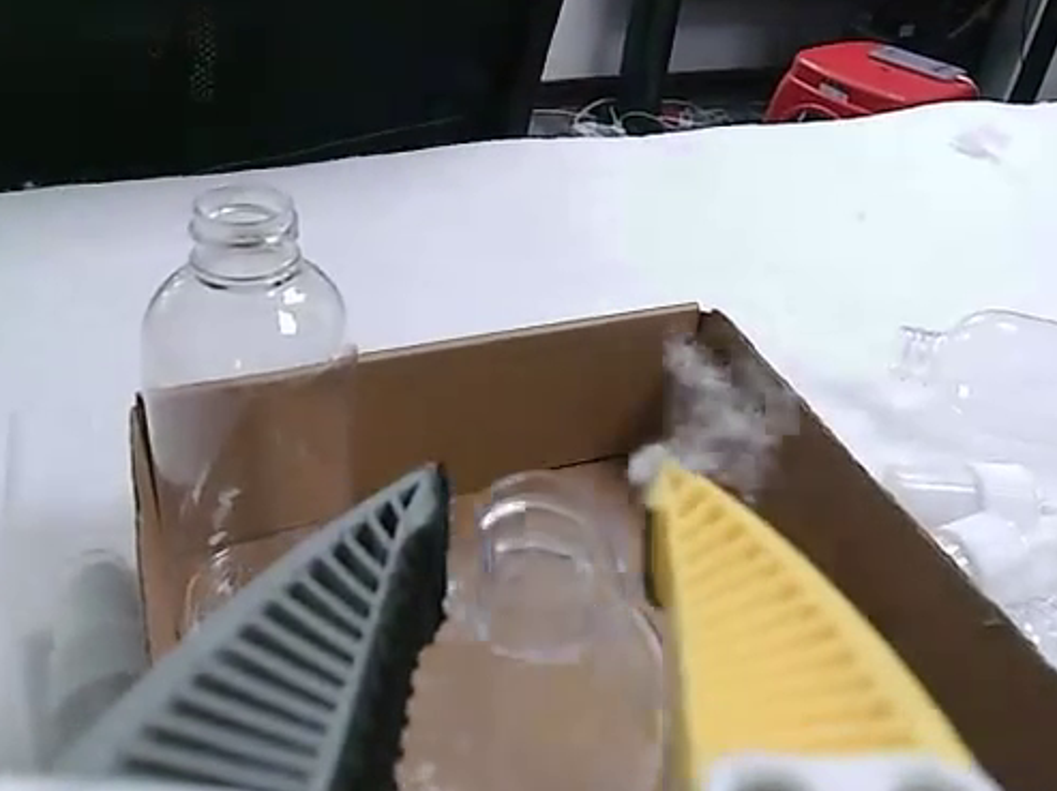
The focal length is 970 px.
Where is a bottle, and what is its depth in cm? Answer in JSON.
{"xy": [247, 339], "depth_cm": 20.0}
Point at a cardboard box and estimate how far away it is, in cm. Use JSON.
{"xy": [560, 395], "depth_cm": 27.9}
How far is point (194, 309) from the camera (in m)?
0.199
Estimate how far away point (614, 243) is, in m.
0.410
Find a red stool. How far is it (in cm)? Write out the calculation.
Position in the image: (852, 78)
Edges: (778, 84), (962, 70)
Apparent span = sqrt((962 - 778)**2 + (84 - 70)**2) = 185 px
Physical span ~ 30.3 cm
Distance from the camera = focal length * physical span / apparent span = 970 * 30.3 / 185 = 158.9 cm
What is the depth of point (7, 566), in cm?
23.7
